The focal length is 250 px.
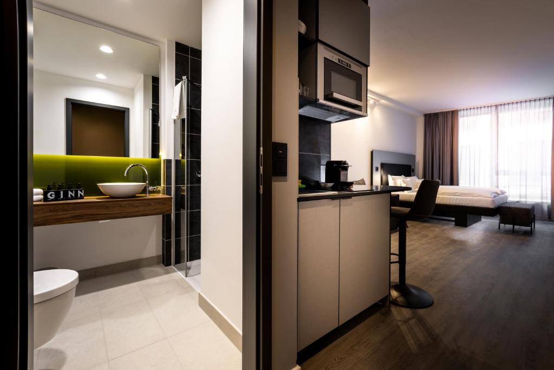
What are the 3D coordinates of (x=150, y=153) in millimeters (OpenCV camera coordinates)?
(-1473, -372, 2910)

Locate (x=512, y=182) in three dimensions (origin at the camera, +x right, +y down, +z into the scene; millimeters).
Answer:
(5810, -53, 6156)

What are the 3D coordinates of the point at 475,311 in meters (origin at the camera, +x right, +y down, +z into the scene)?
(1.51, 0.96, 1.90)

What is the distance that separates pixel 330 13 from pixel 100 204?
96.1 inches

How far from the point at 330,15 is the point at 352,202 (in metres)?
1.41

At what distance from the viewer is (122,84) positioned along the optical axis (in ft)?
8.91

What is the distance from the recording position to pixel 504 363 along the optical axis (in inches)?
54.1

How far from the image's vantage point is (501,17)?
111 inches

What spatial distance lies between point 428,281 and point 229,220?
82.5 inches

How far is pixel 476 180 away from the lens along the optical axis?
665 centimetres

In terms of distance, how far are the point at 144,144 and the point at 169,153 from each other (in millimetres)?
310

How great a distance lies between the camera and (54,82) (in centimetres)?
232

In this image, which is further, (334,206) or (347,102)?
(347,102)

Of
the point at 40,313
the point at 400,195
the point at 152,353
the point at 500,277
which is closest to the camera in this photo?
the point at 40,313

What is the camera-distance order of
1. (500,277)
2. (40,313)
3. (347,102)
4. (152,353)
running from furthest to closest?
(500,277) → (347,102) → (152,353) → (40,313)

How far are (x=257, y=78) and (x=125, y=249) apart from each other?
8.39 ft

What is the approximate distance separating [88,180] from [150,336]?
1.75 m

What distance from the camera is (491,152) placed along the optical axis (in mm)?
6418

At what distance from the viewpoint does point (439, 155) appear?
7207 millimetres

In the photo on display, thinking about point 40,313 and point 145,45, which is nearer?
point 40,313

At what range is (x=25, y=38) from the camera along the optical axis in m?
0.69

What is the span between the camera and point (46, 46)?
7.49ft

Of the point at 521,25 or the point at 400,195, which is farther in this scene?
the point at 400,195
